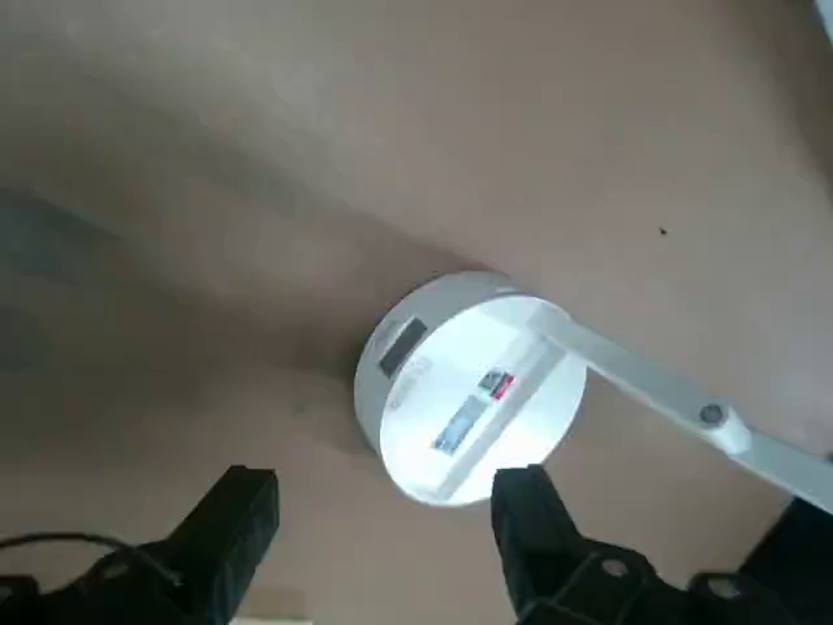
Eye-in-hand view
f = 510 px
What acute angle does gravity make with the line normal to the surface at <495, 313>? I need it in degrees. 1°
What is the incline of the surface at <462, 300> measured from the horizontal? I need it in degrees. 88°
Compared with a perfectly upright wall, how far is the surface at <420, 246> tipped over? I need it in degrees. 90°
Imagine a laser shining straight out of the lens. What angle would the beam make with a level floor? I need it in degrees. 56°
